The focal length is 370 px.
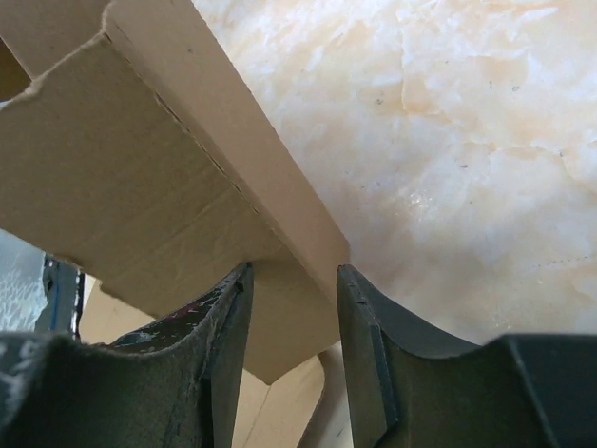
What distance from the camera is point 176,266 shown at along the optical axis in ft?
0.49

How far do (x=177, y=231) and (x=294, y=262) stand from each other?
0.05 metres

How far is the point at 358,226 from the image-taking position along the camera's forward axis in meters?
0.24

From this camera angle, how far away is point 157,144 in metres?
0.11

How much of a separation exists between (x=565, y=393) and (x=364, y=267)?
0.669 ft

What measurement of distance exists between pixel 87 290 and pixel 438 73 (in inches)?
18.86

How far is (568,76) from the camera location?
19.1 centimetres

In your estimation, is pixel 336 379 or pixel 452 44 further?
pixel 452 44

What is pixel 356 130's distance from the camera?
27.3cm

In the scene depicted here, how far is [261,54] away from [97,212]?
319 millimetres

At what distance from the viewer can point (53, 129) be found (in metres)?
0.11

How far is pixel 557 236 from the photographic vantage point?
0.17 metres

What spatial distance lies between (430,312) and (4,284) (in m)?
0.82

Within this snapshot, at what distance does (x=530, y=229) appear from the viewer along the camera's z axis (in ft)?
0.59

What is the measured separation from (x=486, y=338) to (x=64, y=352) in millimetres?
187

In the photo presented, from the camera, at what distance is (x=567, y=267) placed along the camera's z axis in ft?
0.55

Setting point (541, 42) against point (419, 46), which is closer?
point (541, 42)

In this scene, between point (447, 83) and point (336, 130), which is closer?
point (447, 83)

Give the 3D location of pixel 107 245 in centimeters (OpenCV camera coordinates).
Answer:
(-7.1, 0.8, 13.7)

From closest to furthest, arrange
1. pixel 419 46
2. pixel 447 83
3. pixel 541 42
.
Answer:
pixel 541 42, pixel 447 83, pixel 419 46

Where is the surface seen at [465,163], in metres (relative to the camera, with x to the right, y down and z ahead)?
(0.096, -0.035, 0.213)

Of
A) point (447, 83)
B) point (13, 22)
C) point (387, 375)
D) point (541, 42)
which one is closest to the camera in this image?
point (387, 375)

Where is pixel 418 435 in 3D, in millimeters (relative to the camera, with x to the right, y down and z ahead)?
(19, 34, 59)
